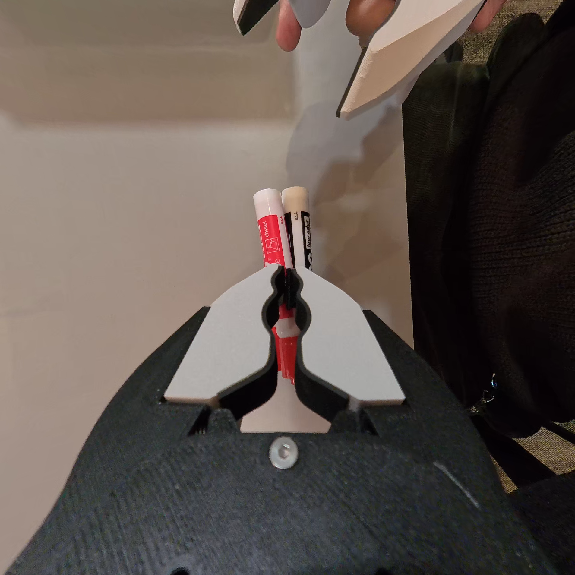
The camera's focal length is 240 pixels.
From the point at 118,54, how far is the point at 387,250? In cm, please. Return JSON. -> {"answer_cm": 29.5}
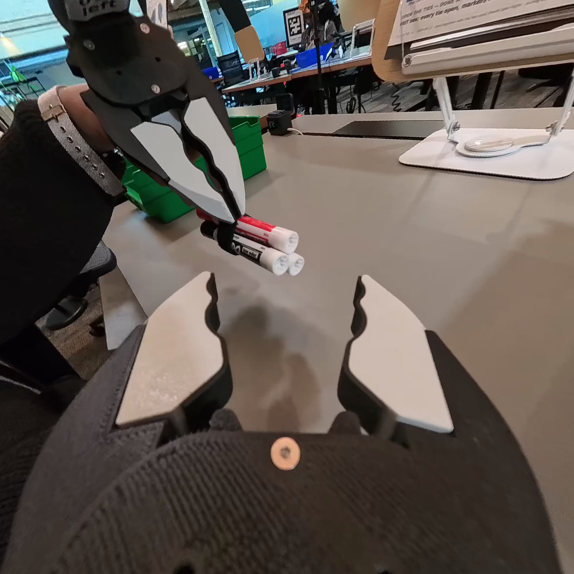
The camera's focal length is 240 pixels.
From the point at 278,377, how far is the grey table at pixel 404,248? In cm, please. Return JSON. -> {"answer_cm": 20.3}
